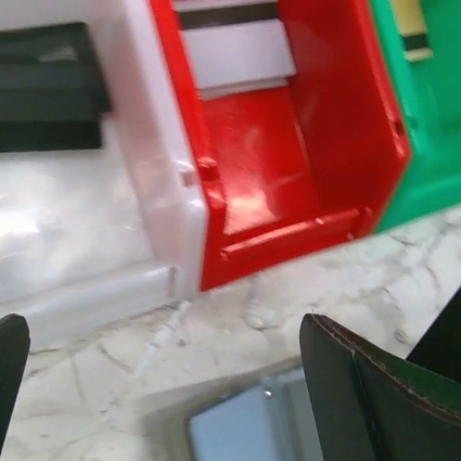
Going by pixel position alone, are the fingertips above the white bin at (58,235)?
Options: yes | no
no
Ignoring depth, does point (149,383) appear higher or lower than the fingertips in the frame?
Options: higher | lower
lower
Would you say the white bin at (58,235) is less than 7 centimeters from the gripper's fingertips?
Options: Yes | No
No
